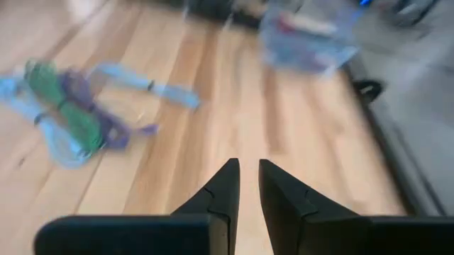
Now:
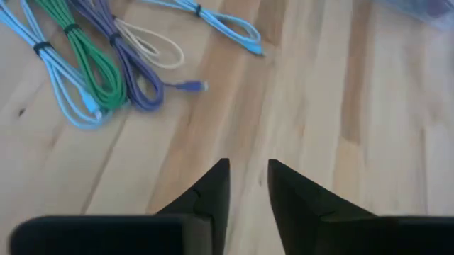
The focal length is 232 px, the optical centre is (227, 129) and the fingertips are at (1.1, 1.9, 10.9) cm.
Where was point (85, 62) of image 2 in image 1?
[72, 123]
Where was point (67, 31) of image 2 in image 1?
[60, 106]
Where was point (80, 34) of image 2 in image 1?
[70, 105]
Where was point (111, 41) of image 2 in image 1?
[90, 110]
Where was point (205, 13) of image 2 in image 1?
[157, 85]
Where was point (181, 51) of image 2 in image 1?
[141, 110]
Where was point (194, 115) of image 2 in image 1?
[153, 151]
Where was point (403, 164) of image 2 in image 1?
[322, 165]
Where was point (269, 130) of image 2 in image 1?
[212, 153]
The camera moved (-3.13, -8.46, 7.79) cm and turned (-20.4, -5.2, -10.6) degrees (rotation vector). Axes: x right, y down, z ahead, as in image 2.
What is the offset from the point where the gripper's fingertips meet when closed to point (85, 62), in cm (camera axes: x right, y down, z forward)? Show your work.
Match in image 1: (72, 123)
Lens distortion: small
Without the rotation = (72, 123) rotated by (20.4, 5.2, 10.6) degrees = (99, 10)
Disparity in y = 10 − 62 = -52 px
Pixels from centre = 10 − 129 = -119 px
Depth = (focal length × move down − pixels from centre × move ahead) ÷ disparity = (232 × (-8.46) − (-119) × 7.79) ÷ (-52) = (-1962.72 − (-927.01)) ÷ (-52) = -1035.71 ÷ (-52) = 19.9 cm
Right of the camera = (x − centre x) × depth ÷ focal length = (85 − 227) × 19.9 ÷ 232 = -12.2 cm
Down from the camera = (y − centre y) × depth ÷ focal length = (62 − 129) × 19.9 ÷ 232 = -5.7 cm
From the fingertips = (right, down, depth) − fingertips = (-12.2, -5.7, 19.9) − (1.1, 1.9, 10.9) = (-13.3, -7.6, 9.0) cm
If I closed now, would that point be between the fingertips? no
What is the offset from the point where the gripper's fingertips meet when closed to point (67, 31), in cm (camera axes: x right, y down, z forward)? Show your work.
Match in image 1: (60, 106)
Lens distortion: small
Without the rotation = (60, 106) rotated by (20.4, 5.2, 10.6) degrees = (87, -12)
Disparity in y = -12 − 31 = -43 px
Pixels from centre = -12 − 129 = -141 px
Depth = (focal length × move down − pixels from centre × move ahead) ÷ disparity = (232 × (-8.46) − (-141) × 7.79) ÷ (-43) = (-1962.72 − (-1098.39)) ÷ (-43) = -864.33 ÷ (-43) = 20.1 cm
Right of the camera ≈ -14.0 cm
Down from the camera ≈ -8.6 cm
From the fingertips = (right, down, depth) − fingertips = (-14.0, -8.6, 20.1) − (1.1, 1.9, 10.9) = (-15.1, -10.5, 9.2) cm
If I closed now, would that point be between the fingertips? no
